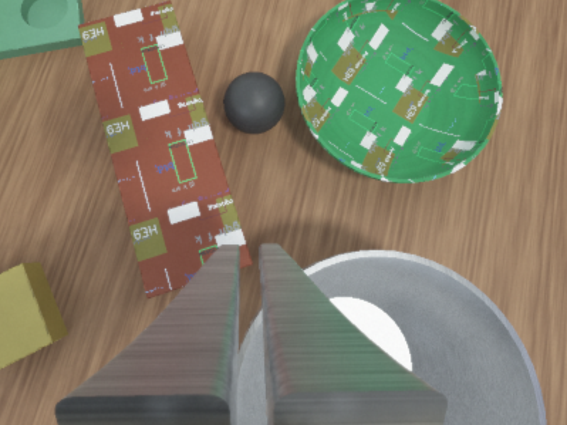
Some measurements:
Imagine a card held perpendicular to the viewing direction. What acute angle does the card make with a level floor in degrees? 8 degrees
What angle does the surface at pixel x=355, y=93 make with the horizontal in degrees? 0 degrees
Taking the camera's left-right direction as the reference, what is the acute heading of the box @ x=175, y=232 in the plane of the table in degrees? 72 degrees
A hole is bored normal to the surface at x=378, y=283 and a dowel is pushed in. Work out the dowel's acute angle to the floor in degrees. 34 degrees
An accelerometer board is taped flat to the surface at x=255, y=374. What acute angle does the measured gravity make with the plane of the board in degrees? 29 degrees
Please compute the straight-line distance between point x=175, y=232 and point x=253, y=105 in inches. 3.7 in
